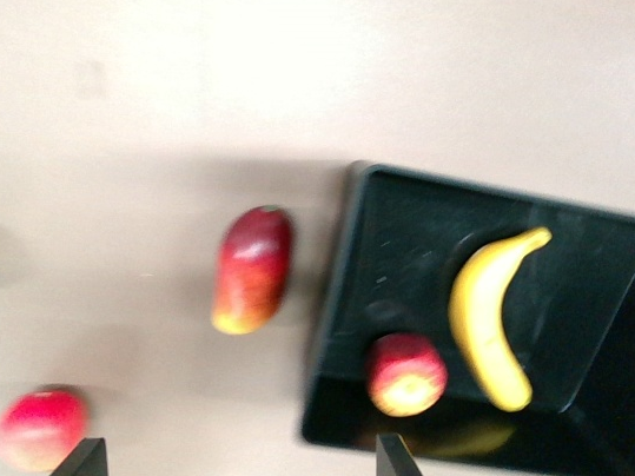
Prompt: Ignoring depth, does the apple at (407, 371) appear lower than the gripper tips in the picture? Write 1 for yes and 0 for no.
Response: 0

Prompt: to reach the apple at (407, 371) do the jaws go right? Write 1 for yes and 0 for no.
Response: 1

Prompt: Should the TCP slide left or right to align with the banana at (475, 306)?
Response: right

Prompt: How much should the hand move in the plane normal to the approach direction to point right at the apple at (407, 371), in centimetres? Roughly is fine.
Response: right: 13 cm, then down: 5 cm

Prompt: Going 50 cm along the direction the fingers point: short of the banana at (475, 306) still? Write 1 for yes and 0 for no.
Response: 0

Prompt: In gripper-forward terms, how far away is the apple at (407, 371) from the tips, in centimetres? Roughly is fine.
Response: approx. 24 cm

